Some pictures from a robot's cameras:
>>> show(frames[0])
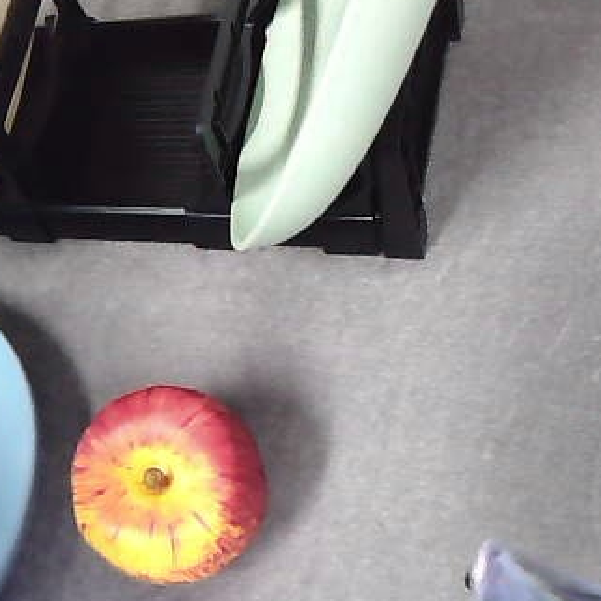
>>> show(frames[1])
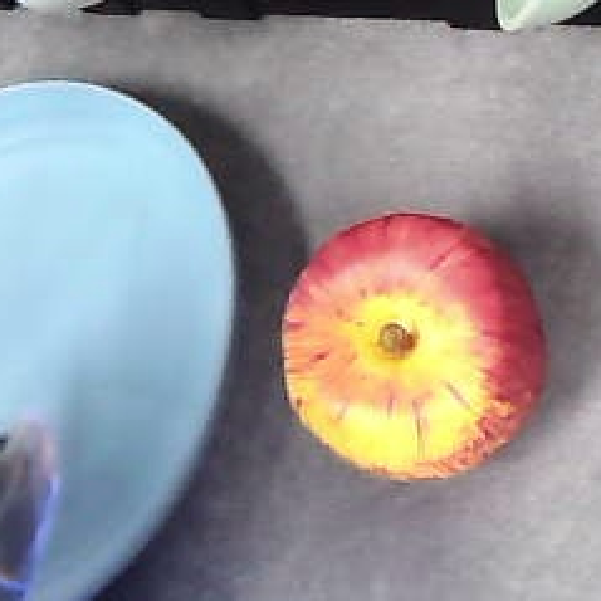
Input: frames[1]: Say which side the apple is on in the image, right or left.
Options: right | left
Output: right
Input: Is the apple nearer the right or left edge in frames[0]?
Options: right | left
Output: left
